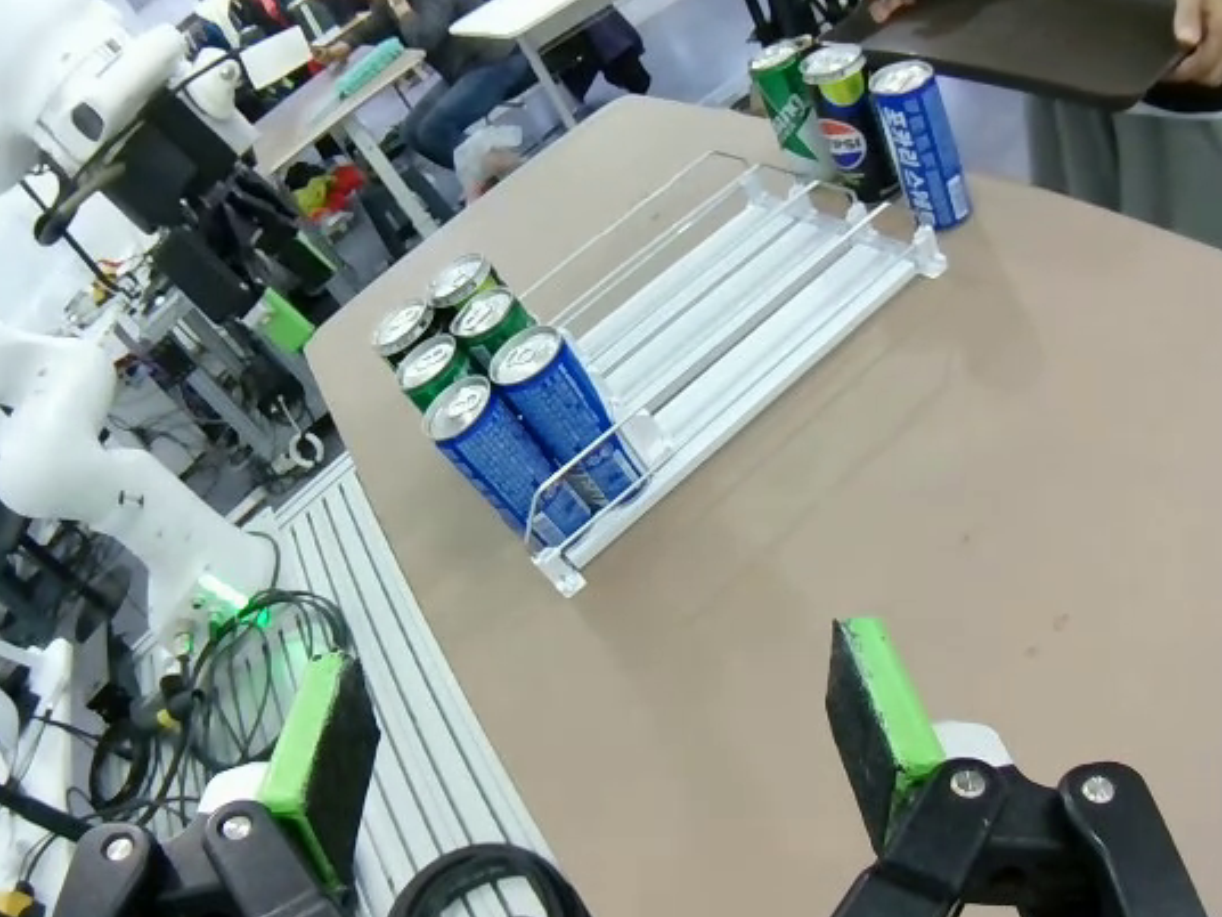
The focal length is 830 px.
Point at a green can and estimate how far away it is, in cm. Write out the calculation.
Pixel: (432, 370)
Endpoints: (403, 392), (459, 349)
Span in the image = sqrt((459 - 403)**2 + (392 - 349)**2) = 71 px
Actual span ~ 4.8 cm
Depth = focal length * actual span / span in the image = 830 * 4.8 / 71 = 56.1 cm
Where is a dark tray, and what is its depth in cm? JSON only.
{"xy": [1058, 30], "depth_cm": 61.8}
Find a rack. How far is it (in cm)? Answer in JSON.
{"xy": [694, 327], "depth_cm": 68.1}
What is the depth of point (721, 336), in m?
0.66
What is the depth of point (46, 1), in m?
0.34
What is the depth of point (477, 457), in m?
0.50
